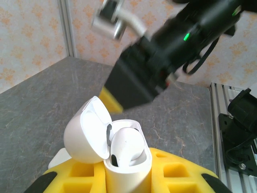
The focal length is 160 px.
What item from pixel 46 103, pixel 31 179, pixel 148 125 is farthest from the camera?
pixel 46 103

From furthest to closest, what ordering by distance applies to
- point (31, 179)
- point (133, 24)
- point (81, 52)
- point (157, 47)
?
point (81, 52)
point (31, 179)
point (133, 24)
point (157, 47)

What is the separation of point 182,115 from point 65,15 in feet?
2.260

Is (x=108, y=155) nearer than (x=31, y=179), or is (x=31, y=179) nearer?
(x=108, y=155)

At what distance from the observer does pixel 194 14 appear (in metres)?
0.177

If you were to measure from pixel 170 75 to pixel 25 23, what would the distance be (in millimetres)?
667

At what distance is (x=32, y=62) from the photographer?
0.671 meters

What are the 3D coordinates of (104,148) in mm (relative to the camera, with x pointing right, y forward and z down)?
(-9, 65, 22)

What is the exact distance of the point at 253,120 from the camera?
336 millimetres

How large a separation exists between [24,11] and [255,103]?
30.86 inches

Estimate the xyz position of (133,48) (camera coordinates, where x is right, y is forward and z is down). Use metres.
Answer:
(0.008, 0.166, -0.051)

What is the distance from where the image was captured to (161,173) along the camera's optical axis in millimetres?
61

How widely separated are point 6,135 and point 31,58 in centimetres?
37.3

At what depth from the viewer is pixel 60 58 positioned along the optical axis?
2.694 ft

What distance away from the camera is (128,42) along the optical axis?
0.730 meters

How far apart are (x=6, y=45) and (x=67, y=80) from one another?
23.6 cm

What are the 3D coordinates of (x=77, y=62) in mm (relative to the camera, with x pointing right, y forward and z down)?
(-243, 778, -169)

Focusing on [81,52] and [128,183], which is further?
[81,52]

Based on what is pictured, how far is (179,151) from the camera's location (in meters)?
0.403

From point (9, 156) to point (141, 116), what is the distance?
0.354 metres

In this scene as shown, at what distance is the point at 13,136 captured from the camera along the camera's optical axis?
41.1 centimetres

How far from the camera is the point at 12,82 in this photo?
2.005ft

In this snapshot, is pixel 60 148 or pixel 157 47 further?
pixel 60 148
